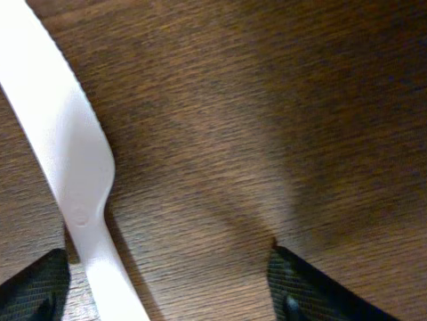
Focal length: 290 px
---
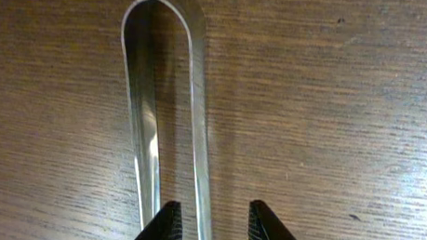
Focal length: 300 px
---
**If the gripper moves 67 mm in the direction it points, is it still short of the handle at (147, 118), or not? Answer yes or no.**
no

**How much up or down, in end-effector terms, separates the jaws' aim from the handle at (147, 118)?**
17 mm up

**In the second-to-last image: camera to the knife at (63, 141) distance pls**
approx. 88 mm

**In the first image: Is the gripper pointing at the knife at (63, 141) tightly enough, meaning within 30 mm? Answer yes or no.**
no

